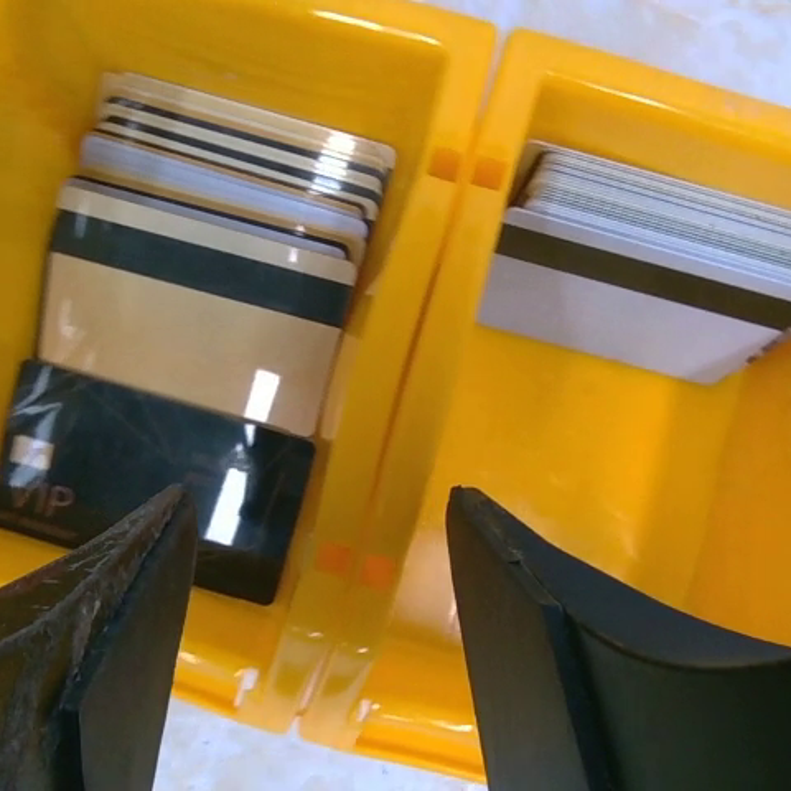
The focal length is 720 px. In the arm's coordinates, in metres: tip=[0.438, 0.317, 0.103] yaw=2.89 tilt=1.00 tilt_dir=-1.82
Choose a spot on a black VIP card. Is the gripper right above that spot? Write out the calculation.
Black VIP card: at (140, 470)
Going straight down, the gripper lands at: (324, 498)
Gap right in the picture ≈ -0.056 m
Gap up in the picture ≈ 0.007 m
Picture right, in the arm's axes = (cos(yaw), sin(yaw)) = (cos(2.89), sin(2.89)) = (-0.969, 0.249)
Picture up, in the arm's axes = (-sin(yaw), cos(yaw)) = (-0.249, -0.969)
Move = gap right × picture right + gap up × picture up = -0.056 × (-0.969, 0.249) + 0.007 × (-0.249, -0.969) = (0.053, -0.021) m
New position = tip + move = (0.438, 0.317) + (0.053, -0.021) = (0.491, 0.296) m
Length of the move = √(0.053² + (-0.021)²) = 0.057 m
Lined up (within 0.02 m)? 0.057 ≥ 0.02, so no
